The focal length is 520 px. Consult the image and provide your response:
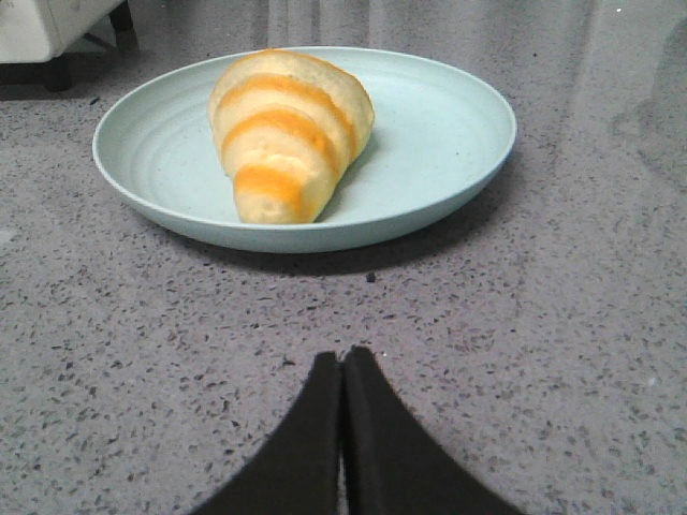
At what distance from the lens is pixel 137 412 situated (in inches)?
6.19

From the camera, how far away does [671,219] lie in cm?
23.2

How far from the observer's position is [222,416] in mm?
155

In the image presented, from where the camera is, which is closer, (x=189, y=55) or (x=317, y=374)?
(x=317, y=374)

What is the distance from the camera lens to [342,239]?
192 mm

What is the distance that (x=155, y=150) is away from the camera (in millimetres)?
276

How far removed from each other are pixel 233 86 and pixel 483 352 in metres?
0.168

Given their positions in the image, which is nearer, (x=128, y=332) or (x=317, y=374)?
(x=317, y=374)

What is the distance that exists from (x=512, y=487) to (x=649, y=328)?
0.269 feet

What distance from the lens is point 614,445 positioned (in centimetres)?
14.7

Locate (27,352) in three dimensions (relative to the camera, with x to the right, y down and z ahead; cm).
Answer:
(-10.6, 3.5, 17.6)

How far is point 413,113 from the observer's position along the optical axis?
12.20 inches

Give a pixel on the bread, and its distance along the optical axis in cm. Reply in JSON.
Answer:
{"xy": [287, 131], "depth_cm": 22.4}

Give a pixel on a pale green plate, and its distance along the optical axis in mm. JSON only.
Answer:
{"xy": [452, 141], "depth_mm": 283}

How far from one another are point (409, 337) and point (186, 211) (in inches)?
4.65

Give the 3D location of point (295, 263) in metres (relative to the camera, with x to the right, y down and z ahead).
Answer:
(-0.021, 0.007, 0.211)

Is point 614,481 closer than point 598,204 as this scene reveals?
Yes

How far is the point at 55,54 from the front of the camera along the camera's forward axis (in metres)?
0.330

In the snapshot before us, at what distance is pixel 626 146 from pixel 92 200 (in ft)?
0.903
